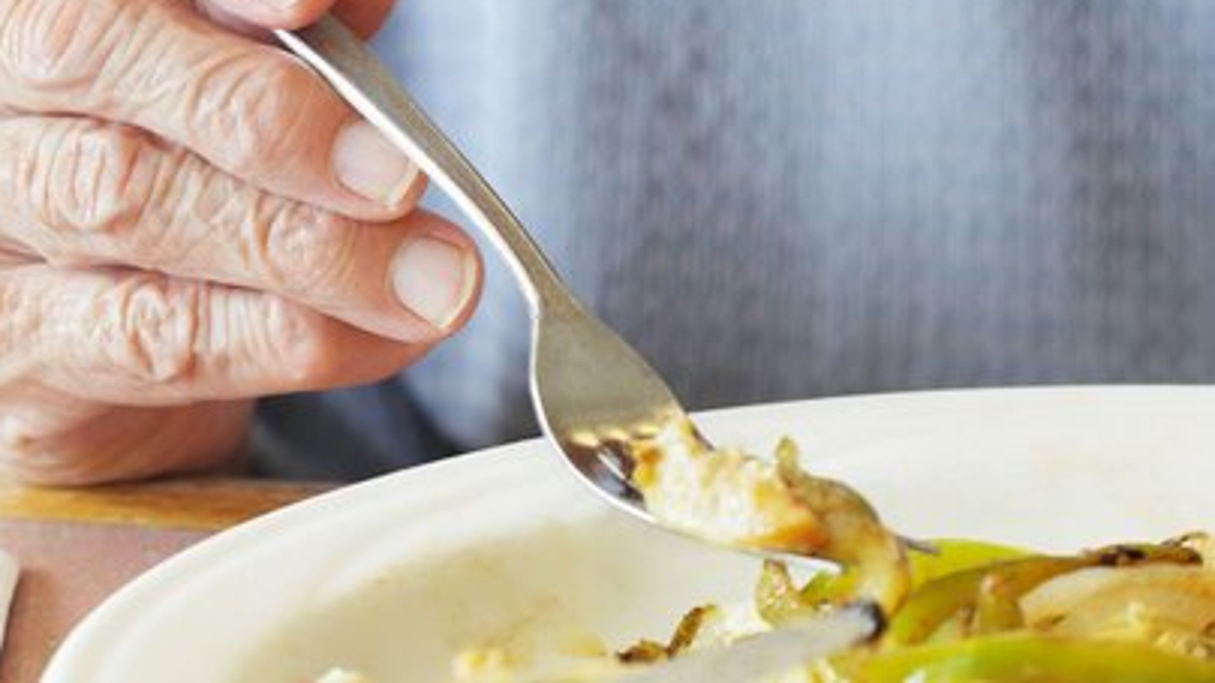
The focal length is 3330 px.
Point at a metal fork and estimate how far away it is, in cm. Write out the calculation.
Location: (563, 332)
Endpoints: (323, 19), (804, 567)
Span in pixels = √((804 − 323)² + (567 − 19)²) = 729 px
Physical span ≈ 12.0 cm
Depth = focal length × physical span / span in pixels = 3330 × 12.0 / 729 = 54.8 cm
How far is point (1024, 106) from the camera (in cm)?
72.6
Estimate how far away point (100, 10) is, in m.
0.584
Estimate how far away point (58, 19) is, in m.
0.586
